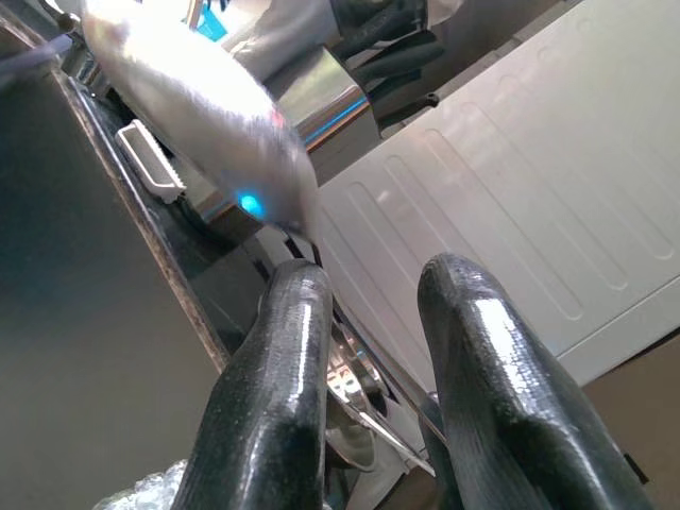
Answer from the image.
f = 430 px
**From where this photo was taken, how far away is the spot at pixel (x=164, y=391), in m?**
0.325m.

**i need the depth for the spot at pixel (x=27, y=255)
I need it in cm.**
36.0cm.

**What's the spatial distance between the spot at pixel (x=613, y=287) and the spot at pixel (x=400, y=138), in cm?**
41.1cm.

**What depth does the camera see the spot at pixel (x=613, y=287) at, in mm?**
649mm.

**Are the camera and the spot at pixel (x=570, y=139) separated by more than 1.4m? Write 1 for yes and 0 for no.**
0

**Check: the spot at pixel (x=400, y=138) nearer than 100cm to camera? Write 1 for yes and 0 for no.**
1

